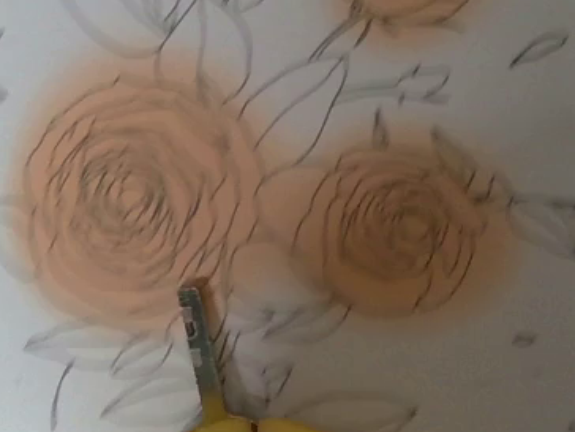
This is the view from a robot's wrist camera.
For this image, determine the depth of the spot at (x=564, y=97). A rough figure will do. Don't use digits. Ten centimetres
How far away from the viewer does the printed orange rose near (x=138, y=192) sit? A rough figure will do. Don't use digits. Ten centimetres
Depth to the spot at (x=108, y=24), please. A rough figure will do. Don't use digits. Ten centimetres
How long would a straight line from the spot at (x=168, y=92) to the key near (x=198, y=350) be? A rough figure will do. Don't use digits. Four centimetres
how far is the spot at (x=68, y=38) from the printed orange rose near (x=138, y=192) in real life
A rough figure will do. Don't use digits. Three centimetres
